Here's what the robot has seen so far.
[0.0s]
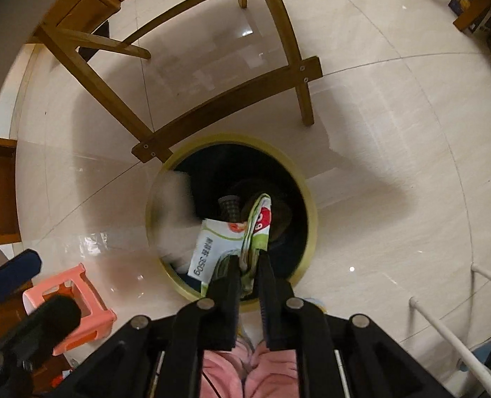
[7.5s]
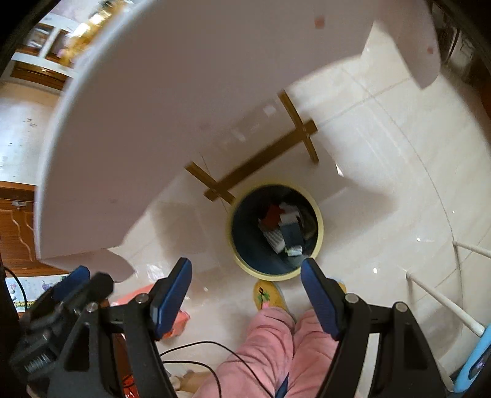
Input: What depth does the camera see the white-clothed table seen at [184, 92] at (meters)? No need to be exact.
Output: 0.11 m.
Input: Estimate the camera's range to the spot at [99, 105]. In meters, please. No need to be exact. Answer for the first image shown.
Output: 0.65 m.
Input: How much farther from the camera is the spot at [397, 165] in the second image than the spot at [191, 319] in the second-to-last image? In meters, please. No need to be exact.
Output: 0.41 m.
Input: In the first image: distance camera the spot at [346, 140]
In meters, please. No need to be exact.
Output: 0.45 m.
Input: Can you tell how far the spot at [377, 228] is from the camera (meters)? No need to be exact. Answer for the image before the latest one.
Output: 0.43 m.
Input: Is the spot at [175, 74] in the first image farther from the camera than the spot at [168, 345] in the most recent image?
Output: No.
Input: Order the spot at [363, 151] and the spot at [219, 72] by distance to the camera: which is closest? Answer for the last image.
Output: The spot at [219, 72].
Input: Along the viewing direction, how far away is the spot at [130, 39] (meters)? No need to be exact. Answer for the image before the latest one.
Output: 0.49 m.
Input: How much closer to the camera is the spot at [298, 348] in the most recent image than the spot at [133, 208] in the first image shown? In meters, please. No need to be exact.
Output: 0.21 m.
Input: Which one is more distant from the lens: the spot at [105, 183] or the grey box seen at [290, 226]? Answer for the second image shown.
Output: The grey box seen at [290, 226].
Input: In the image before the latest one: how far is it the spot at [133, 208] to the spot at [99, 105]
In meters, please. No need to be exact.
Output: 0.47 m.
